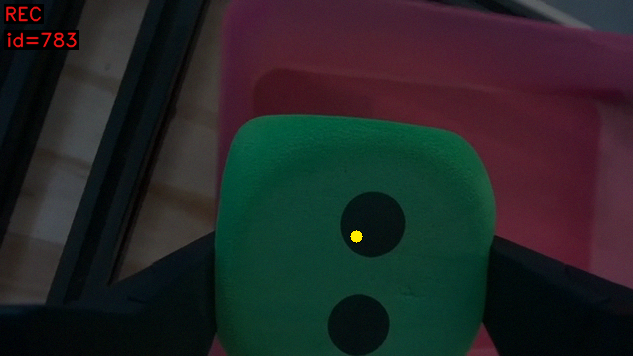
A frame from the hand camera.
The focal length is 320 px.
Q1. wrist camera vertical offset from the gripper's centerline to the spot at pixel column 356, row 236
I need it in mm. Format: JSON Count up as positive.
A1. {"up_mm": 14}

